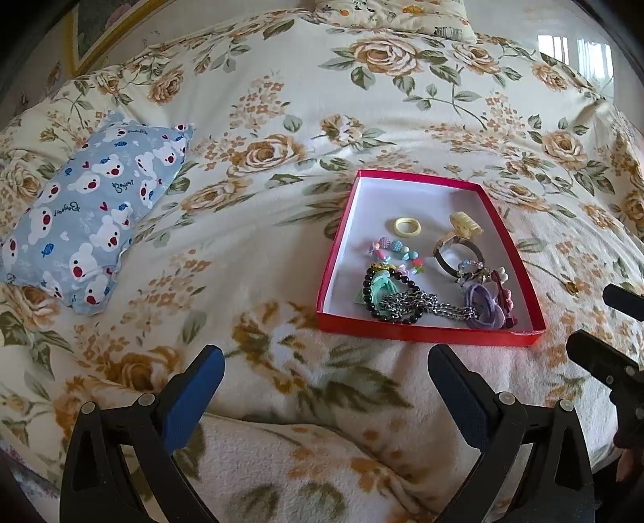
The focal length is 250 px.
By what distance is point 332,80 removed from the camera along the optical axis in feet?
1.59

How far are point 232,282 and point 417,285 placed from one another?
0.22 m

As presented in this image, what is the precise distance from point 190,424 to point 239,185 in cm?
53.8

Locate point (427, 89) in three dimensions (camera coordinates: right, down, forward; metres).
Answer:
(0.264, -0.479, 0.476)

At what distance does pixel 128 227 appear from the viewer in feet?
1.38

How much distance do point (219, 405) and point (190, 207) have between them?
1.495ft

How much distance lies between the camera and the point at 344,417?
188 mm

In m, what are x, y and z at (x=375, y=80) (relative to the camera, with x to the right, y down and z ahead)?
(0.124, -0.485, 0.479)

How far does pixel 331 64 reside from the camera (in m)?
0.46

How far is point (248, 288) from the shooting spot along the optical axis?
289 mm

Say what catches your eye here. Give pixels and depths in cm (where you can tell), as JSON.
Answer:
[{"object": "fuzzy floral blanket", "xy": [282, 121], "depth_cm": 52.8}, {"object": "yellow ring", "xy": [407, 226]}, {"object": "steel chain", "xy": [423, 304]}, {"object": "shallow red box", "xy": [427, 334], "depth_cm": 20.6}]

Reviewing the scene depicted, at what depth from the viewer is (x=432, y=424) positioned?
164mm

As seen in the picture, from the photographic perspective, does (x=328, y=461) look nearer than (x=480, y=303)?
Yes

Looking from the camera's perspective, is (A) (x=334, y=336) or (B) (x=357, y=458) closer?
(B) (x=357, y=458)

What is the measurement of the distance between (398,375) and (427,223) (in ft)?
0.74

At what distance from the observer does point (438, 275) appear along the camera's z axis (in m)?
0.27

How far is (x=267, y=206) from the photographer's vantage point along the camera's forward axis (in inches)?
16.81

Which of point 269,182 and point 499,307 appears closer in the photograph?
point 499,307
